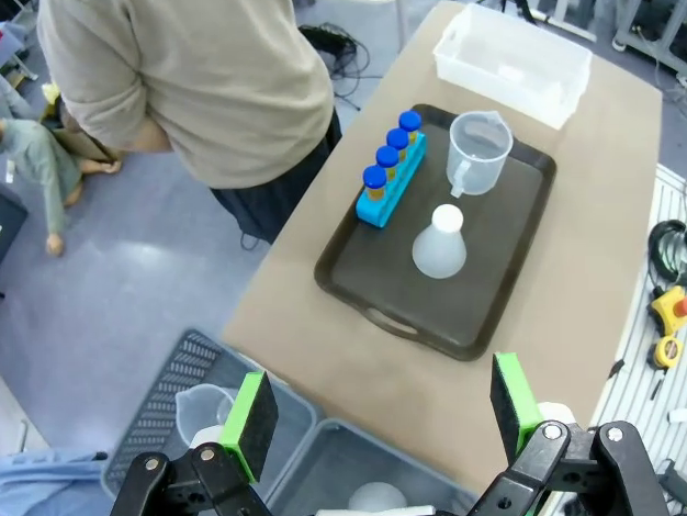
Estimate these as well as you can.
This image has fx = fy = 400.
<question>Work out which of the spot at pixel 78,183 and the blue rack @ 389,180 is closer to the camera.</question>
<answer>The blue rack @ 389,180</answer>
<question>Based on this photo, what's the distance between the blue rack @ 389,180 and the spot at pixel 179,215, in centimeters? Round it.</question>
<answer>149 centimeters</answer>
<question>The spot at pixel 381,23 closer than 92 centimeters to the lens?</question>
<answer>Nope</answer>
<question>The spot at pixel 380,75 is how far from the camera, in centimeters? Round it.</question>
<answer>191 centimeters</answer>
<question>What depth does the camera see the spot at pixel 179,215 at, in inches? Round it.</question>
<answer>72 inches</answer>
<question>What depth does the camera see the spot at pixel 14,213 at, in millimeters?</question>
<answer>1952 millimeters</answer>
